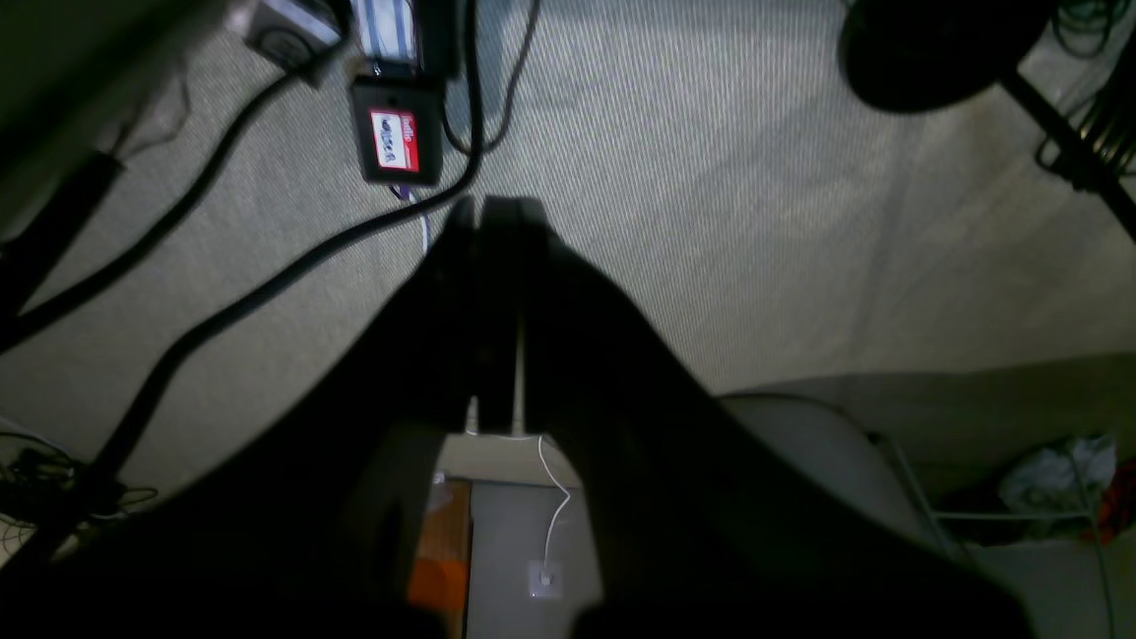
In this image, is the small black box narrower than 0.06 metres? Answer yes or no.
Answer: No
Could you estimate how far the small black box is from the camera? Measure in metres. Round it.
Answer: 0.59 metres
